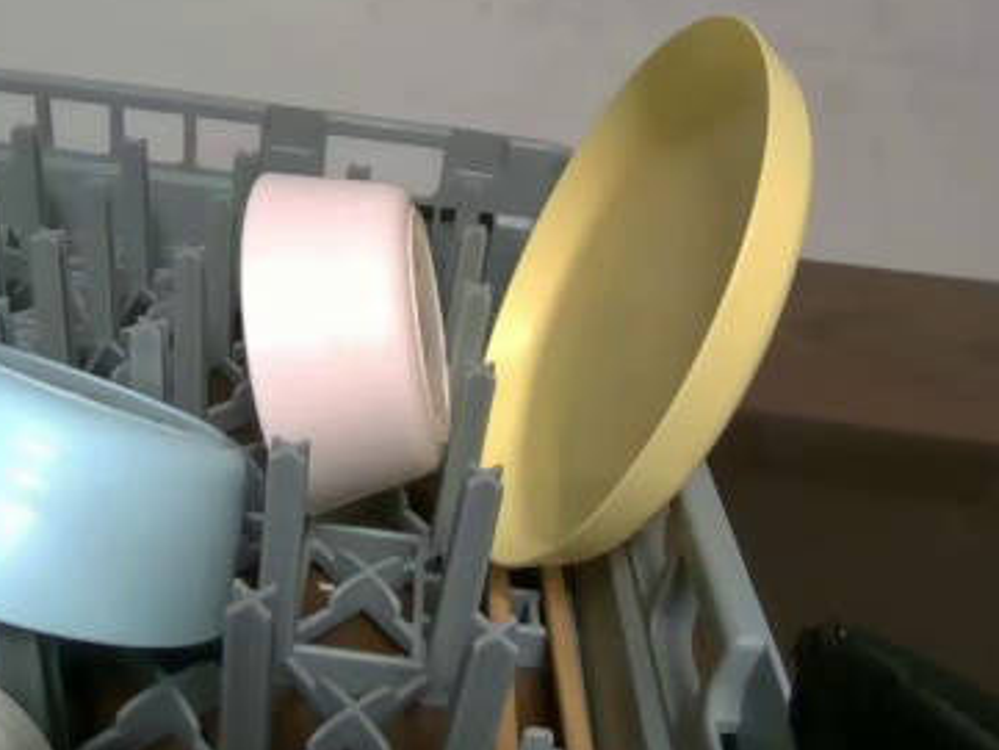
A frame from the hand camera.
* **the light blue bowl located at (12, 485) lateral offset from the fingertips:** 0.075 meters left
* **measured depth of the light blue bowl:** 0.193 meters
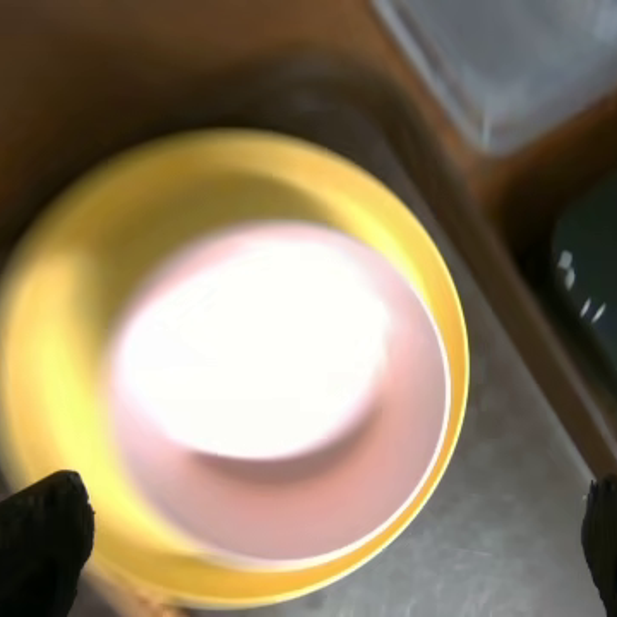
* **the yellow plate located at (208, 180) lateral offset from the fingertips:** 0.053 meters left
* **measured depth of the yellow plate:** 0.240 meters
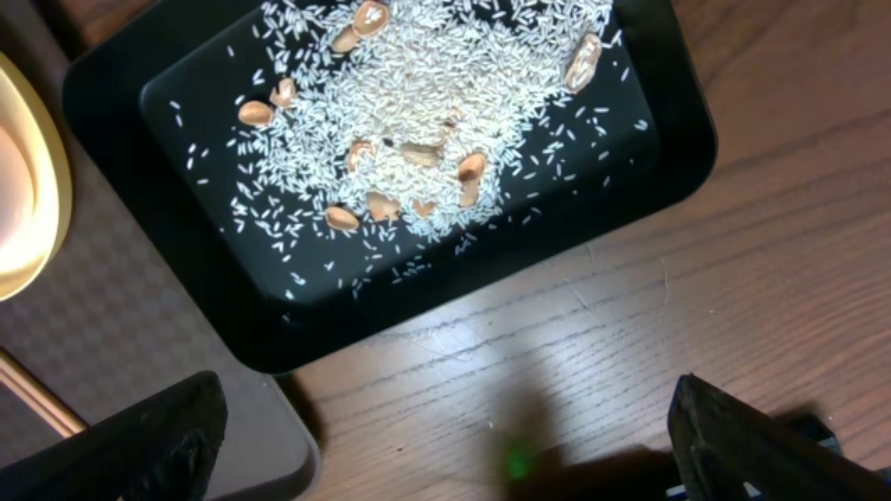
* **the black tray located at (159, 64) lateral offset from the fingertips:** 0.152 meters left
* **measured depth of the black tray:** 0.239 meters
